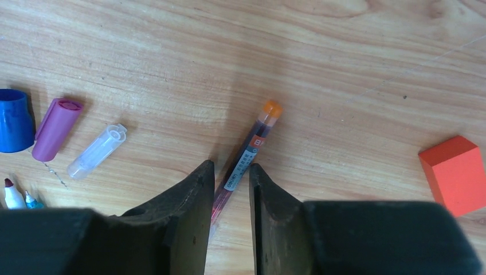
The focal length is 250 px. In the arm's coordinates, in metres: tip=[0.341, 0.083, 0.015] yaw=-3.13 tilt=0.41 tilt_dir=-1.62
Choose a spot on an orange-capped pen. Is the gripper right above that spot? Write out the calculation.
Orange-capped pen: pixel (245, 156)
Going straight down, the gripper lands at: (230, 165)
Error right in the picture ≈ 0.008 m
Error up in the picture ≈ 0.009 m
Picture right, in the arm's axes = (cos(yaw), sin(yaw)) = (cos(-3.13), sin(-3.13)) = (-1.000, -0.012)
Picture up, in the arm's axes = (-sin(yaw), cos(yaw)) = (0.012, -1.000)
Move = error right × picture right + error up × picture up = 0.008 × (-1.000, -0.012) + 0.009 × (0.012, -1.000) = (-0.008, -0.009) m
New position = tip + move = (0.341, 0.083) + (-0.008, -0.009) = (0.333, 0.074) m
Distance to move = √((-0.008)² + (-0.009)²) = 0.012 m
Lined up (within 0.02 m)? 0.012 < 0.02, so yes
